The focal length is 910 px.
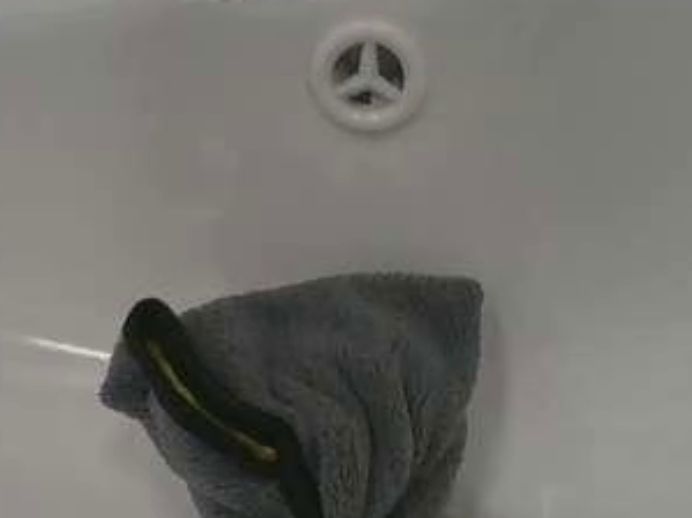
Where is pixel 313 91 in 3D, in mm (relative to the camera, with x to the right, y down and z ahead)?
(-9, -43, 234)

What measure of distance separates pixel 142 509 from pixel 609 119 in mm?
163

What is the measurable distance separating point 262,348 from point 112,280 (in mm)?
87

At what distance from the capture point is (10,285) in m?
0.265

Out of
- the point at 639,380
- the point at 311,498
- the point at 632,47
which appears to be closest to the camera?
the point at 311,498

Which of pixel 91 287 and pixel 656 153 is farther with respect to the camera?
pixel 91 287

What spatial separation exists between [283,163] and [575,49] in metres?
0.078

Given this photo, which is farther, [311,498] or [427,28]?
[427,28]

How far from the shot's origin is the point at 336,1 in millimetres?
226

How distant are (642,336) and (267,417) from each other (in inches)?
4.50

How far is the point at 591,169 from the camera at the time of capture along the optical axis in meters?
0.233

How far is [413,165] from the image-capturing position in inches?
9.40

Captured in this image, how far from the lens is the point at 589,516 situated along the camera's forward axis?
0.765 feet

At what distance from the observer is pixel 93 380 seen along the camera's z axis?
0.859 ft

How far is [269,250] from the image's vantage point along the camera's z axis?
25.4 centimetres

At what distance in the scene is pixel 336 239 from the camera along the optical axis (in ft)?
0.820

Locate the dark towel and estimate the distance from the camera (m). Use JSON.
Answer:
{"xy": [311, 391], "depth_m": 0.186}

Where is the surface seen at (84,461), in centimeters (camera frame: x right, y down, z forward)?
(-7.7, 6.0, 25.4)
